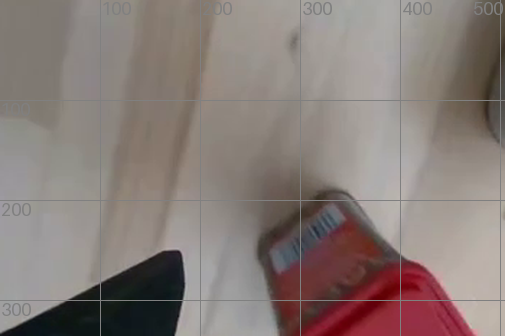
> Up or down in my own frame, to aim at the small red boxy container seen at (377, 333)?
down
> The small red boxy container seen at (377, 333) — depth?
119 millimetres
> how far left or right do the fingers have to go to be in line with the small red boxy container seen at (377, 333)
right by 8 millimetres
